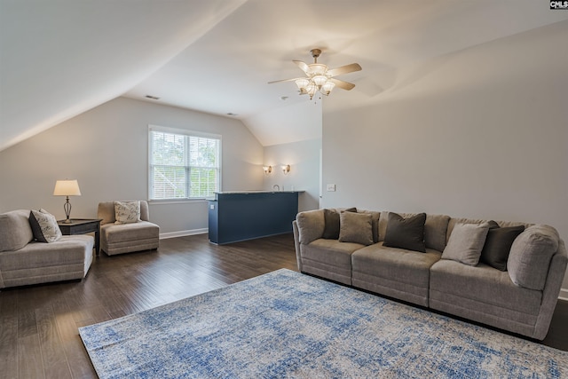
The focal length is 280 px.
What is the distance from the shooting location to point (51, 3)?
1190mm

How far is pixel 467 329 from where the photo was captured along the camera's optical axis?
95.4 inches

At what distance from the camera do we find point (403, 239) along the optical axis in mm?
3301

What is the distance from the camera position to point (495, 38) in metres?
3.36

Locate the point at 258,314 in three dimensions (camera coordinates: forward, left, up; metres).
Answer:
(2.65, 0.24, -1.20)

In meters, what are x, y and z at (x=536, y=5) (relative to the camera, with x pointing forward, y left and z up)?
(2.77, -2.54, 1.85)

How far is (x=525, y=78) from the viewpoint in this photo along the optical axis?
3.23 m

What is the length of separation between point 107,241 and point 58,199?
1.44 m

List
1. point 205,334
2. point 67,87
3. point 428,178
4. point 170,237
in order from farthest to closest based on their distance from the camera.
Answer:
point 170,237
point 428,178
point 67,87
point 205,334

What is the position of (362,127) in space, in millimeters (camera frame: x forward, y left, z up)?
(4691, -1339, 1059)

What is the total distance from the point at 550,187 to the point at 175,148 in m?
6.70

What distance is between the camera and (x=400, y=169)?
4266mm

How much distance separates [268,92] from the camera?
219 inches

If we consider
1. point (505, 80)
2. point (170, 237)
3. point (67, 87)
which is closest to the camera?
point (67, 87)

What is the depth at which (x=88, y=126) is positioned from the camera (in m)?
5.37

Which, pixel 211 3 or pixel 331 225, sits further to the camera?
pixel 331 225

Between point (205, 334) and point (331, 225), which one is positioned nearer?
point (205, 334)

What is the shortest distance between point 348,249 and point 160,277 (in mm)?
2536

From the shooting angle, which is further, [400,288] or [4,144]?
[4,144]

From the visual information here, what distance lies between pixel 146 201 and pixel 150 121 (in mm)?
1797

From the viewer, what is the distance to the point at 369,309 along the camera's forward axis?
279 cm

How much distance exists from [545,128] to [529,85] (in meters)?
0.53

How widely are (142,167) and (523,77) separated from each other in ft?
21.8
